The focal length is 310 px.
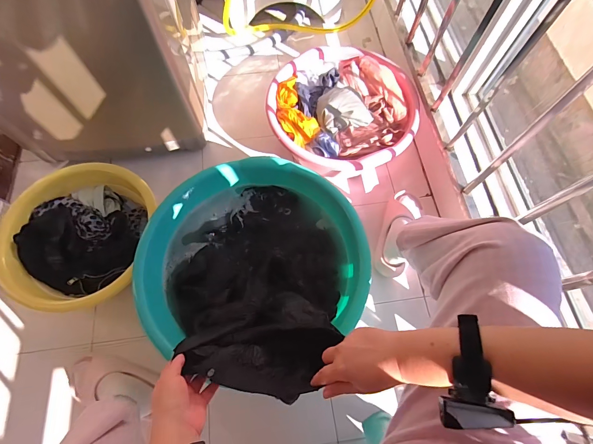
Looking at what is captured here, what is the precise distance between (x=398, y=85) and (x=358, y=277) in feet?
1.936

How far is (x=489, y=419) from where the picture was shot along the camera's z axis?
0.330 meters

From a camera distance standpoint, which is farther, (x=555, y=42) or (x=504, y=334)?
(x=555, y=42)

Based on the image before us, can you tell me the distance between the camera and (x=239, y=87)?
3.726ft

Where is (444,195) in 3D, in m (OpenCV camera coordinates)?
(0.415, -0.075, 0.875)

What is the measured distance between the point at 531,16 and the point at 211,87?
934 millimetres

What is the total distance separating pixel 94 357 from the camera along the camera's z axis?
0.767 metres

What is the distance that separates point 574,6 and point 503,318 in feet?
4.705

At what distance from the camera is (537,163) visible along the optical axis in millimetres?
966

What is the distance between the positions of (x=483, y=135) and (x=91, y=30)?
112.2 cm

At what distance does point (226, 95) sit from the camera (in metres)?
1.121

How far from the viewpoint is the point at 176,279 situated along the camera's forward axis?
2.497 feet

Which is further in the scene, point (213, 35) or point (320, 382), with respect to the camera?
point (213, 35)

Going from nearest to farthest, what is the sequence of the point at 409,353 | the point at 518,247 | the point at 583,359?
the point at 583,359 → the point at 409,353 → the point at 518,247

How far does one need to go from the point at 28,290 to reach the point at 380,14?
142.0cm

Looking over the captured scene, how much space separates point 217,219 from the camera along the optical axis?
811mm

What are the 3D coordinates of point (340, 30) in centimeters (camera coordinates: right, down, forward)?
(17.1, -74.0, 119.8)

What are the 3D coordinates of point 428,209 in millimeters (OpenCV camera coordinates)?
(409, -40, 965)

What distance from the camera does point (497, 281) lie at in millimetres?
405

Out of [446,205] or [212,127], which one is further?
[212,127]

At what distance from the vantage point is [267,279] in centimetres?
71.2

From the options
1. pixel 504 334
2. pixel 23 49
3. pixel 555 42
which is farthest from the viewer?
pixel 555 42

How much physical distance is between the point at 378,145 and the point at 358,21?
0.632 meters
